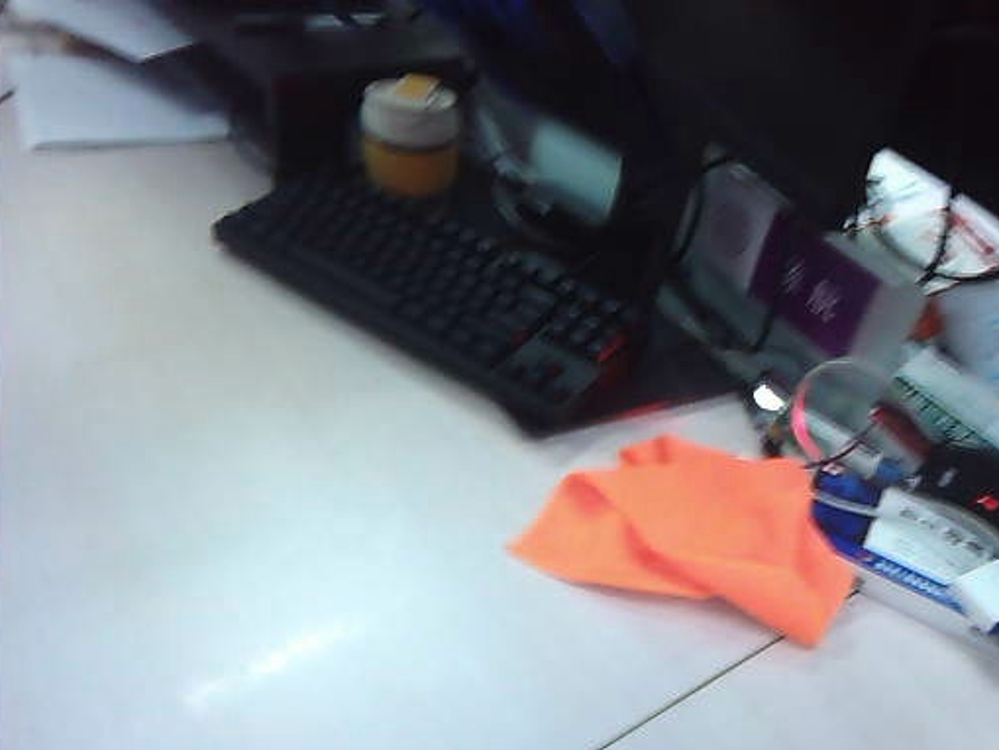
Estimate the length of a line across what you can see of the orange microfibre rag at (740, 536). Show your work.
Real span ≈ 21.1 cm
Edges: (559, 487), (850, 566)
Apparent span = √((850 − 559)² + (566 − 487)²) = 302 px
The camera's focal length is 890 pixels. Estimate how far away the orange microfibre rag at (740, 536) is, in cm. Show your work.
Distance = focal length × real span / apparent span = 890 × 21.1 / 302 = 62.2 cm
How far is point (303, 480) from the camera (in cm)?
60.5
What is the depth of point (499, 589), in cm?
57.2
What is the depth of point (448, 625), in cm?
54.4
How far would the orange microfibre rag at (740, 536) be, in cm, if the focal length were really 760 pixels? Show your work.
Distance = focal length × real span / apparent span = 760 × 21.1 / 302 = 53.1 cm
